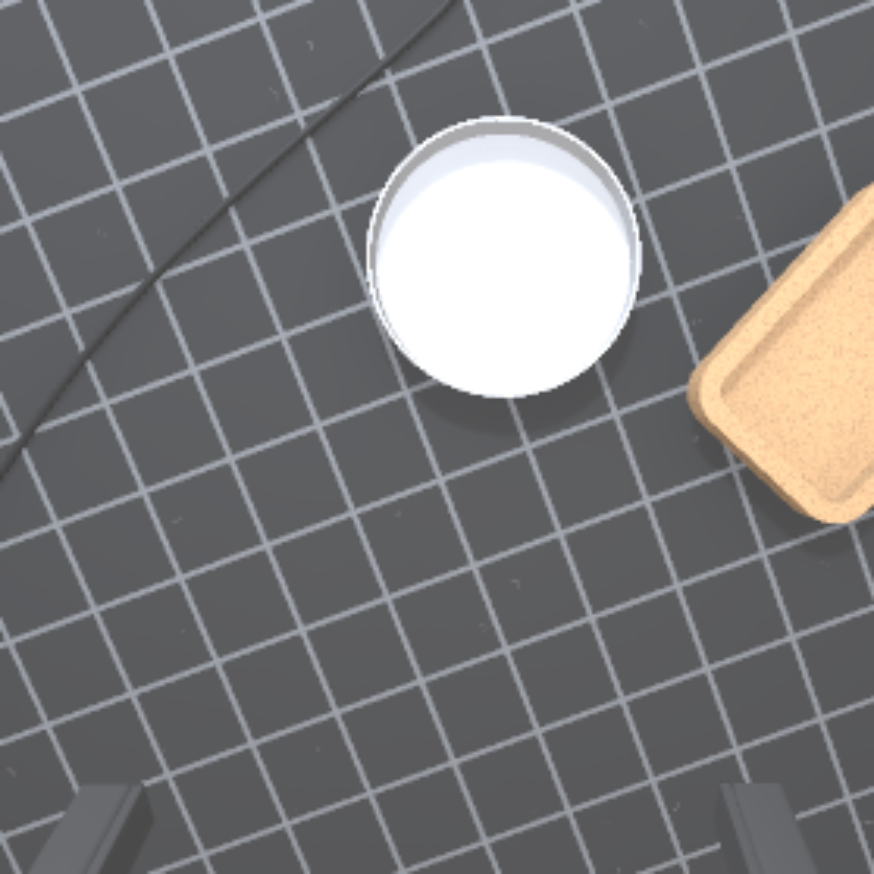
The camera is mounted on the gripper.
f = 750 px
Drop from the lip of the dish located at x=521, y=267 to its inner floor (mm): 15 mm
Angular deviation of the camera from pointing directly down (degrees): 5°
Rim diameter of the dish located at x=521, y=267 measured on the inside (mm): 100 mm
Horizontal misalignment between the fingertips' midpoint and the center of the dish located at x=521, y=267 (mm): 124 mm
